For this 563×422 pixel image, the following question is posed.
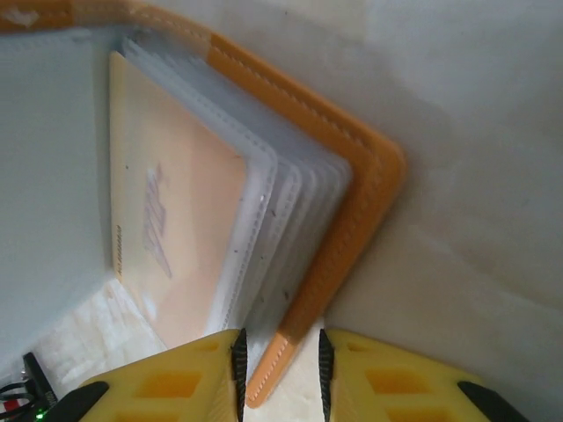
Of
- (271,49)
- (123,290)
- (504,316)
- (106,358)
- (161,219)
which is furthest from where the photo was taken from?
(106,358)

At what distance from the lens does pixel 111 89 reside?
0.341 ft

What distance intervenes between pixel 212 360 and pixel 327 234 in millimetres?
37

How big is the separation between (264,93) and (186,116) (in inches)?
0.76

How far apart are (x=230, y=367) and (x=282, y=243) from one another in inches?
1.19

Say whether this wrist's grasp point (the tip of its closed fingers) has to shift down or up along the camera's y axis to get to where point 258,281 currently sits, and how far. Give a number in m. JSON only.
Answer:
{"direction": "up", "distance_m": 0.019}

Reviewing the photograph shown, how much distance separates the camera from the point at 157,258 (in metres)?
0.12

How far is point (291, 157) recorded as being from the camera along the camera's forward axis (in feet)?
0.22

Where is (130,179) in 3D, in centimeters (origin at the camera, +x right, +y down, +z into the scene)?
(-5.0, -1.2, 11.5)

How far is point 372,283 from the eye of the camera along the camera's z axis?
0.08 metres

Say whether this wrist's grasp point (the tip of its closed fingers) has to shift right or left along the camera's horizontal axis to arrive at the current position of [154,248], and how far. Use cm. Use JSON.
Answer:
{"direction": "left", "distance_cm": 4.4}

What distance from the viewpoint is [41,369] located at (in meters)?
0.43

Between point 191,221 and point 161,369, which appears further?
point 191,221

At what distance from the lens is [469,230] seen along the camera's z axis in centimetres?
6.3

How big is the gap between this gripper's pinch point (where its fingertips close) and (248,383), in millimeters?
35

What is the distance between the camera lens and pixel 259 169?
6.8cm

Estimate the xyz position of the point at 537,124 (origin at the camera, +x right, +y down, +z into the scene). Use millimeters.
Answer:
(40, -14, 53)

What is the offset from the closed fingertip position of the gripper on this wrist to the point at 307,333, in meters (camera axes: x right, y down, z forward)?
(0.007, -0.002, 0.002)

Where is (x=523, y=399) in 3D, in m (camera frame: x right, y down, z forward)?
(0.045, 0.034, 0.063)

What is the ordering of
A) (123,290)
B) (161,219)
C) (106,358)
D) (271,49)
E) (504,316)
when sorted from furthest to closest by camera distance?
(106,358) → (123,290) → (161,219) → (271,49) → (504,316)

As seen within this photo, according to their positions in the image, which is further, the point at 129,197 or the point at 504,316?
the point at 129,197

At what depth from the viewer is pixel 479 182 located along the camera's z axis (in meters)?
0.06

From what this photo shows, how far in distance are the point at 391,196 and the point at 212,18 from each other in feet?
0.23

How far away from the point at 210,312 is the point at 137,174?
0.162ft

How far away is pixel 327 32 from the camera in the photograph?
2.86 inches

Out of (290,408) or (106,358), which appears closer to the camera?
(290,408)

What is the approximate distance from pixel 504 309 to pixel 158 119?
0.290 ft
